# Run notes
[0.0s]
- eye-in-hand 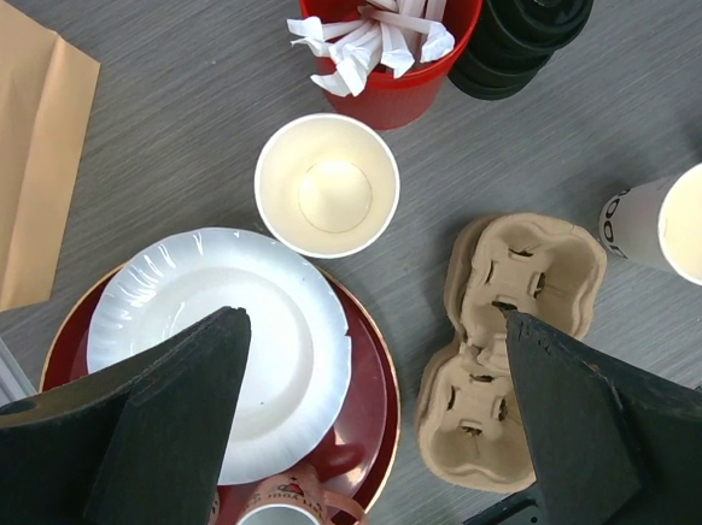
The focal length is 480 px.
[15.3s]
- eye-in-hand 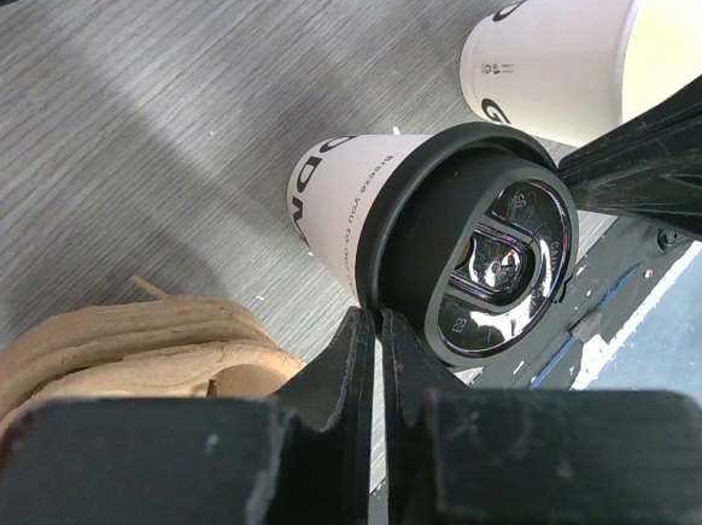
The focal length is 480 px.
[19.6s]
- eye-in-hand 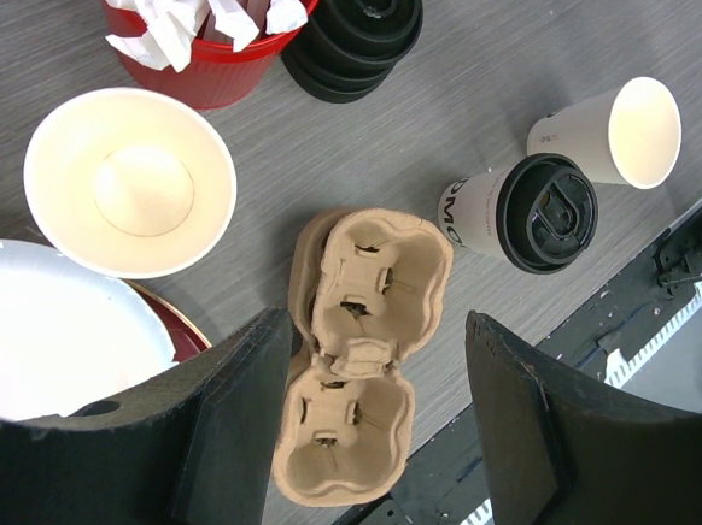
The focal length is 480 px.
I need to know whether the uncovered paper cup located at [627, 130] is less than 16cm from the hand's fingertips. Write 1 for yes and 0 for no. 0
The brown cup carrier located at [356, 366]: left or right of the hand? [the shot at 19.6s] Left
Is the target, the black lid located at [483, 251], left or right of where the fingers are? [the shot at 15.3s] Right
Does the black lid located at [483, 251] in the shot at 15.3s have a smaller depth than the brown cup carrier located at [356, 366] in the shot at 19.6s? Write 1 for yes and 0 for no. 1
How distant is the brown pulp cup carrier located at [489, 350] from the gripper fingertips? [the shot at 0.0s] 22.1cm
